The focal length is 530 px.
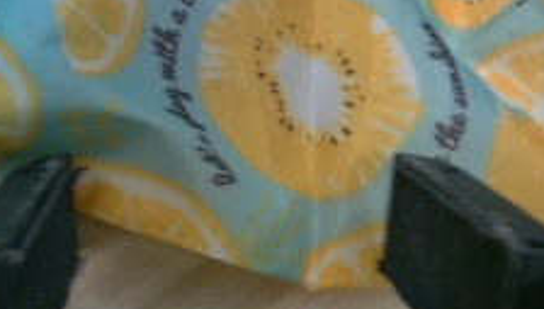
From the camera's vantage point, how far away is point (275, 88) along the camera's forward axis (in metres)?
0.115

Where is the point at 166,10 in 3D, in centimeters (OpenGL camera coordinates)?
(-2.1, 2.8, -10.3)

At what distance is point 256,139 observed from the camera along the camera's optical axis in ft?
0.367

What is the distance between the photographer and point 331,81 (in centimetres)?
12.1

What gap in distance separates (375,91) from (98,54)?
2.35 inches

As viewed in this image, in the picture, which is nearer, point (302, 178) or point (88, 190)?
point (88, 190)

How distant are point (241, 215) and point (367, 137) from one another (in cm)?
3.0

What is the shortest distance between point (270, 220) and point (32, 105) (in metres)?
0.053

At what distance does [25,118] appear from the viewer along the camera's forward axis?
3.46 inches

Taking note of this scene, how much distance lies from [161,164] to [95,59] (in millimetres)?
25

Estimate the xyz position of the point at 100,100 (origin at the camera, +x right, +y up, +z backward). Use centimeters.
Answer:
(-3.1, 1.0, -9.3)

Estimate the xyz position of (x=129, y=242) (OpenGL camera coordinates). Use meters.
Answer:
(-0.034, -0.021, -0.122)

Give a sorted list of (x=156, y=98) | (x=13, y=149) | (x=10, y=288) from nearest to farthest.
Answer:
1. (x=10, y=288)
2. (x=13, y=149)
3. (x=156, y=98)

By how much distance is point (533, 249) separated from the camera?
71 millimetres

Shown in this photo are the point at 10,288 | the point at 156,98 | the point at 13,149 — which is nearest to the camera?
the point at 10,288

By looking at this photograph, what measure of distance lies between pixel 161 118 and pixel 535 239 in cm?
6.5

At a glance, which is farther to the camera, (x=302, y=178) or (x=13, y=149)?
(x=302, y=178)

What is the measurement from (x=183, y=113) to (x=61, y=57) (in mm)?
26

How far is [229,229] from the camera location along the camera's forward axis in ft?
0.355

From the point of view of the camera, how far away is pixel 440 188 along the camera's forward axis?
87 mm

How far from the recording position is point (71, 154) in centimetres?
8.7

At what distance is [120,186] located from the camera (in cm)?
9.0
